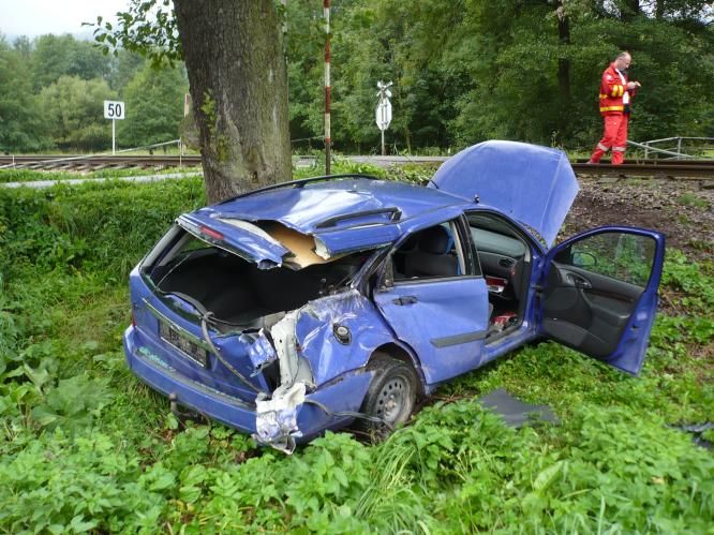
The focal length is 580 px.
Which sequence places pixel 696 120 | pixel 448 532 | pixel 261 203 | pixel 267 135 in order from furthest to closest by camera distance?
pixel 696 120 > pixel 267 135 > pixel 261 203 > pixel 448 532

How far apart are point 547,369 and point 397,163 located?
25.0 ft

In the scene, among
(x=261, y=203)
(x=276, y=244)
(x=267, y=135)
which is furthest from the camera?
(x=267, y=135)

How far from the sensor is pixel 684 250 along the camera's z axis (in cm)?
659

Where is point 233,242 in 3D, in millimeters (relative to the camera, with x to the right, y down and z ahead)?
(-697, -139, 3271)

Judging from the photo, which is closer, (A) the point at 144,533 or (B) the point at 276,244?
(A) the point at 144,533

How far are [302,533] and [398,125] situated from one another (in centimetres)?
3261

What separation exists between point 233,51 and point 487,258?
2908 mm

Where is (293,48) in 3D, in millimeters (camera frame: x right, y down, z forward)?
(-670, -2297, 6109)

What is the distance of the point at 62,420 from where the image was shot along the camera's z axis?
3592 mm

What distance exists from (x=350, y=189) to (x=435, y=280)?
0.89 meters

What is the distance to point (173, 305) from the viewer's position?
3.56 meters

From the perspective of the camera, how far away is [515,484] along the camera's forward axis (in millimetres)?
2785

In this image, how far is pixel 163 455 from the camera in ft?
10.8

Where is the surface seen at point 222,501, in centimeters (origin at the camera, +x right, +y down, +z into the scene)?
(-63, 110, 274)

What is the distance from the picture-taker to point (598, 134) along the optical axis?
68.8 feet

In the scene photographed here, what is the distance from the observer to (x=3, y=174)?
9.89m

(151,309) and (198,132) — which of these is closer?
(151,309)

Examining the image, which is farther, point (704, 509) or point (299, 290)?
point (299, 290)

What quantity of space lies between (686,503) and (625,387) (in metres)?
1.63

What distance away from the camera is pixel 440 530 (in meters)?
2.47

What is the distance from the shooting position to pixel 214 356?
10.9 feet

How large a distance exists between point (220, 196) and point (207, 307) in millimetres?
1722
